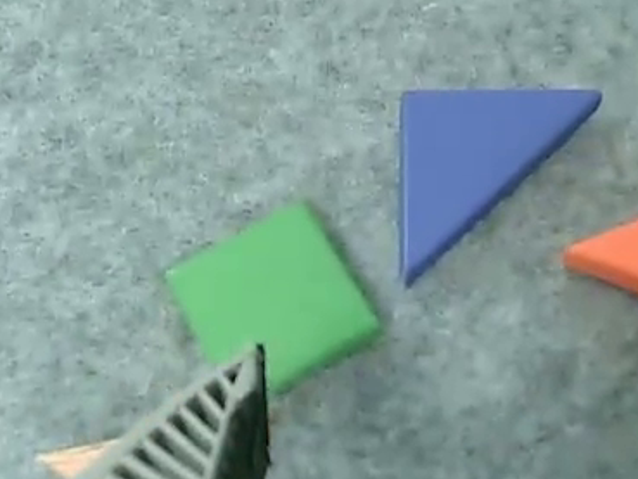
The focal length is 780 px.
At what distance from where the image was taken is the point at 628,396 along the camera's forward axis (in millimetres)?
155

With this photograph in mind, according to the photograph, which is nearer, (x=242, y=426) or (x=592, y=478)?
(x=242, y=426)

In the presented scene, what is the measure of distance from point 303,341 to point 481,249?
45mm

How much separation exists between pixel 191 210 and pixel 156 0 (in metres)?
0.06

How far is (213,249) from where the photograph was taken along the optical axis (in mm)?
162

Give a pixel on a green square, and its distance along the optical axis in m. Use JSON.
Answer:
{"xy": [270, 293], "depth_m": 0.157}

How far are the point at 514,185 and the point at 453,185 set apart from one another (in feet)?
0.05

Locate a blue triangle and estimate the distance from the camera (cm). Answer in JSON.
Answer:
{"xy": [474, 159], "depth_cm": 16.7}

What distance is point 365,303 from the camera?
156 mm

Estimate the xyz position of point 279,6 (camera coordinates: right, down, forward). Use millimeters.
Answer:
(-10, -57, 197)

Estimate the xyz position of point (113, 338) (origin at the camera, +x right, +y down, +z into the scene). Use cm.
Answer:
(-4.3, 2.1, 16.6)

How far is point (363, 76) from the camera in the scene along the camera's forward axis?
188mm

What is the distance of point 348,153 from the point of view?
0.595 ft

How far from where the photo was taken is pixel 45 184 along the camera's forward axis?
18.3 centimetres

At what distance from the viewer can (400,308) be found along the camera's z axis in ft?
0.54

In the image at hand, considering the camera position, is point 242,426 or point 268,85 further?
point 268,85

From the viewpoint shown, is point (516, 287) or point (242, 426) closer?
point (242, 426)

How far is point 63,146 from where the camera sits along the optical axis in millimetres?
187

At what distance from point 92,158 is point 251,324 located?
0.06 meters
